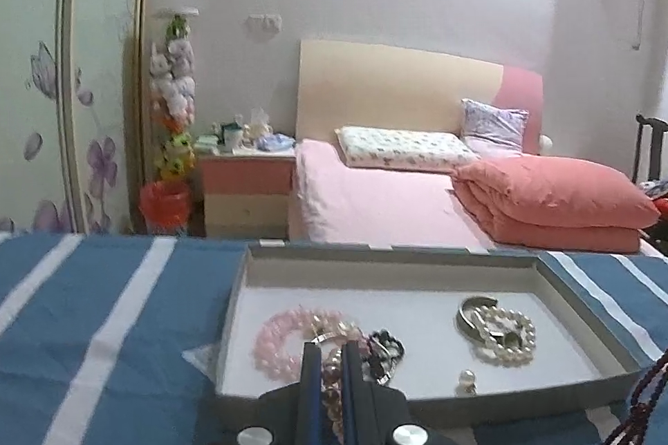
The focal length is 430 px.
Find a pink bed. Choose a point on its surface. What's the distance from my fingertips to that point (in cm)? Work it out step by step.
Where the fingertips would meet: at (330, 361), depth ≈ 13.1 cm
Pink bed: at (382, 201), depth ≈ 154.0 cm
Ahead = object depth - fingertip depth = 154.0 - 13.1 = 140.9 cm
Right of the fingertips ≈ 18.6 cm
Down from the fingertips ≈ -21.6 cm
Total distance = √(ahead² + right² + down²) = √(140.9² + 18.6² + (-21.6)²) = 143.8 cm
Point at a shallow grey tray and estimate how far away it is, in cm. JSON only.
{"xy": [585, 316], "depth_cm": 35.2}
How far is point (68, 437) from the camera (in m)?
0.217
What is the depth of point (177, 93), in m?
1.902
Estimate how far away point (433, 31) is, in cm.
209.5
